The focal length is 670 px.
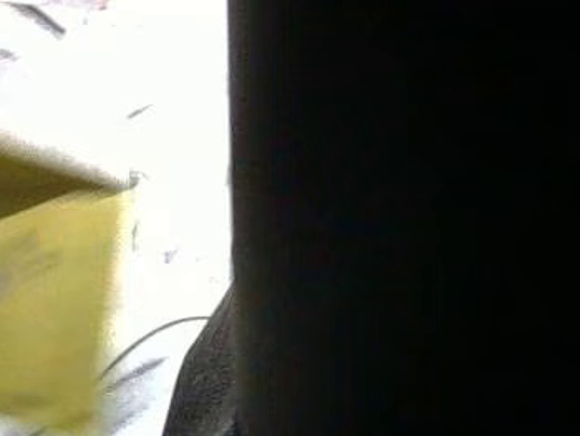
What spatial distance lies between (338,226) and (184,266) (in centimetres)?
111.2

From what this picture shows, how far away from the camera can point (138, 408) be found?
3.116 ft

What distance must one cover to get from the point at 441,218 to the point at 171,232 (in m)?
1.17

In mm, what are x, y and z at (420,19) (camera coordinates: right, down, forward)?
(10, -16, 52)

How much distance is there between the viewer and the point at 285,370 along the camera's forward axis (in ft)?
0.22

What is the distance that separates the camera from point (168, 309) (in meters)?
1.08

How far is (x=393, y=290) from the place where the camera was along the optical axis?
0.06 metres

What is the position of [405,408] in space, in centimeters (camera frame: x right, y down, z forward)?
(1.1, 1.7, 6.3)

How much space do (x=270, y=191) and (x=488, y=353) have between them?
2.4 centimetres

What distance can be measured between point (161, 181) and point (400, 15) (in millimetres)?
1285

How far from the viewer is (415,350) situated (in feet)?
0.20

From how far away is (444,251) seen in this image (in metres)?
0.06

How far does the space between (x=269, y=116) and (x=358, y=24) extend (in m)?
0.01

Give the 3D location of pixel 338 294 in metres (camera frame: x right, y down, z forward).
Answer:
(0.004, 0.007, 0.060)

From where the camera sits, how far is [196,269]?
1149mm

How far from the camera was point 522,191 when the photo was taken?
0.06m

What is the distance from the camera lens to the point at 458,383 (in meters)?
0.06
